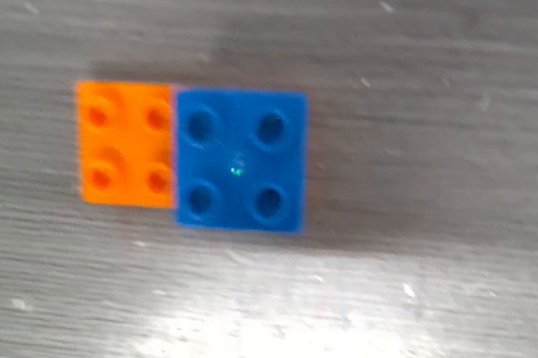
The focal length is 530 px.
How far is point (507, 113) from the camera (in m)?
0.145
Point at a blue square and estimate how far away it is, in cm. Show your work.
Pixel: (243, 159)
Edges: (175, 158), (306, 162)
Apparent span = √((306 - 175)² + (162 - 158)²) = 131 px
True span ≈ 3.1 cm
Depth = focal length × true span / apparent span = 530 × 3.1 / 131 = 12.5 cm
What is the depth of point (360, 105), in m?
0.147
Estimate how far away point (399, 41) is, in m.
0.143
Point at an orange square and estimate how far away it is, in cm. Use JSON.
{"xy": [126, 144], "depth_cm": 14.1}
